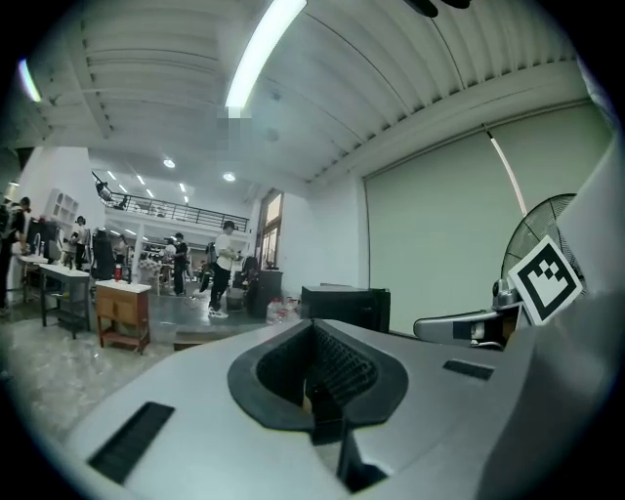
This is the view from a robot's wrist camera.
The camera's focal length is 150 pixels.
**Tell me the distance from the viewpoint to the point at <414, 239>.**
About 1.588 meters from the camera.

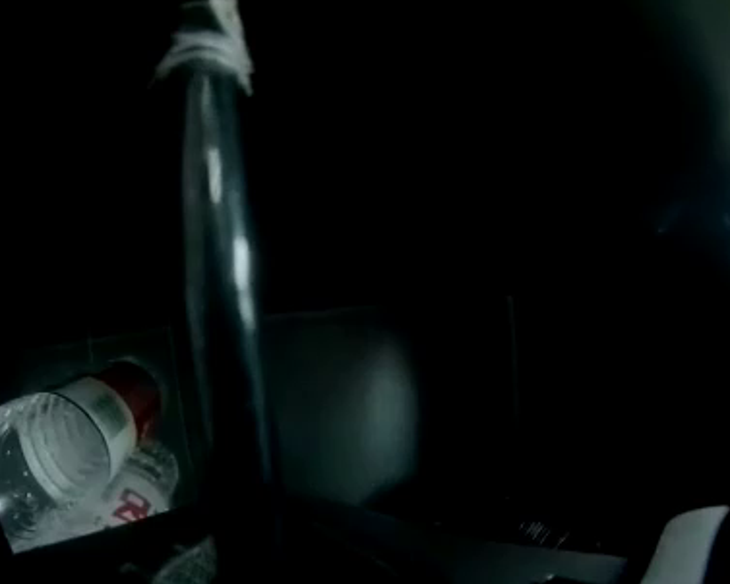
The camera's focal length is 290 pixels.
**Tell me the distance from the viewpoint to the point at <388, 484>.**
About 0.313 meters from the camera.

